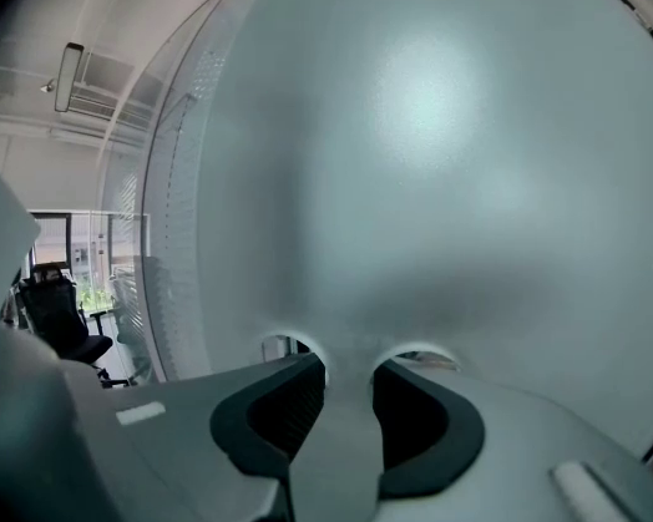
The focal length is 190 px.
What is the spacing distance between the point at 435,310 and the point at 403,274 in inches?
1.55

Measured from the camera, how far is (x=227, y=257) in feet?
0.663

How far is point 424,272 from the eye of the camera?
5.19 inches

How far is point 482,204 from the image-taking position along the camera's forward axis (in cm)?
11.8

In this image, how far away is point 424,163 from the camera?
13.3 centimetres

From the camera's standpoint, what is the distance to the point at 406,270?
0.136 metres

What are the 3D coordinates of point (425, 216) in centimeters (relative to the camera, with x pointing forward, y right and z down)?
(13.0, 7.6, -3.5)

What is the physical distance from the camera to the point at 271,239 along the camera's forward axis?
0.593 feet

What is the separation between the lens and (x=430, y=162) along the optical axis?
0.430 feet

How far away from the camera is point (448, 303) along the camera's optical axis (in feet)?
0.418

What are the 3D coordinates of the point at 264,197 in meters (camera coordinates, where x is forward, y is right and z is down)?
(0.182, -0.062, -0.063)

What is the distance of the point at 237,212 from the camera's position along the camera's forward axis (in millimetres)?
196

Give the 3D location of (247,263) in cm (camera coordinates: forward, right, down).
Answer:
(19.1, -8.2, 0.2)
